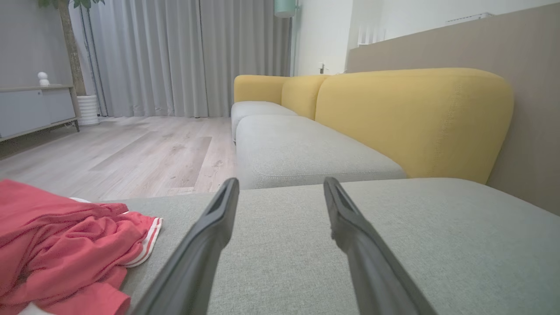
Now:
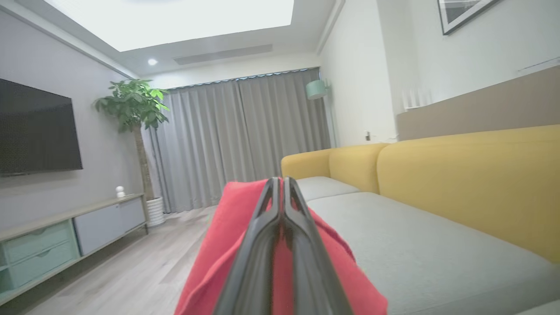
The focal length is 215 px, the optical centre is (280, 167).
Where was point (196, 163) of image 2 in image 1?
[138, 64]
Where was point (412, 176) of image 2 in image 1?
[339, 103]
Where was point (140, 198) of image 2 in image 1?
[68, 90]
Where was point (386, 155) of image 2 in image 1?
[326, 85]
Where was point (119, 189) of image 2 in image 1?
[41, 75]
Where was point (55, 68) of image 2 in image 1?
out of view
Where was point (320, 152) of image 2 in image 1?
[275, 78]
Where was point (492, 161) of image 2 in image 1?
[392, 90]
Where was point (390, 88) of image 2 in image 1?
[350, 19]
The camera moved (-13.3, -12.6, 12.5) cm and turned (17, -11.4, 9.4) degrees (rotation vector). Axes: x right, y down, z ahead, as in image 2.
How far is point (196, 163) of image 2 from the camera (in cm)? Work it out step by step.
Match in image 1: (138, 64)
Lens distortion: small
Corrected for the turn = (138, 64) rotated by (-17, 11.4, -9.4) degrees = (193, 157)
Disparity in y = 157 - 163 = -6 px, too small to triangulate
Depth by eye: about 350.7 cm
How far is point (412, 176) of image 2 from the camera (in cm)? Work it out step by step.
Match in image 1: (339, 103)
Lens distortion: small
Corrected for the turn = (339, 103) rotated by (-17, 11.4, -9.4) degrees = (377, 154)
Disparity in x = 377 - 412 = -35 px
Pixels from centre = 377 - 280 = 97 px
Depth = (focal length * move right - pixels from centre * move ahead) / disparity = (215 * (-13.3) - 97 * 12.5) / (-35) = (-2859.5 - 1212.5) / (-35) = -4072 / (-35) = 116.3 cm
